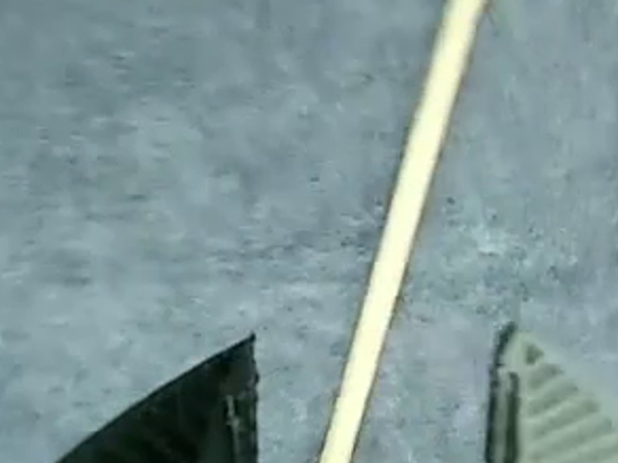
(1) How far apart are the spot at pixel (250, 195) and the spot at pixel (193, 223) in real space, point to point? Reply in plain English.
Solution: They're about 1.2 centimetres apart.
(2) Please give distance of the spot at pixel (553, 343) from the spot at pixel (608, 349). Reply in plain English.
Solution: Roughly 1.0 centimetres in a straight line.
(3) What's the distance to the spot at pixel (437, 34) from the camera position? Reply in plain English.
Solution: Its depth is about 16.8 centimetres.
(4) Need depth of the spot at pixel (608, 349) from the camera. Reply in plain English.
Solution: The spot at pixel (608, 349) sits about 18.2 centimetres away.
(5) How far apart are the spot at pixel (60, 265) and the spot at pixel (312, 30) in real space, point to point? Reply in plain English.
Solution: ~6.7 centimetres
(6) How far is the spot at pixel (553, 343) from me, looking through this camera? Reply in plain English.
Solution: It's 18.2 centimetres away.
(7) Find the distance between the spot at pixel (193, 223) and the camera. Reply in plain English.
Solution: Around 18.2 centimetres.
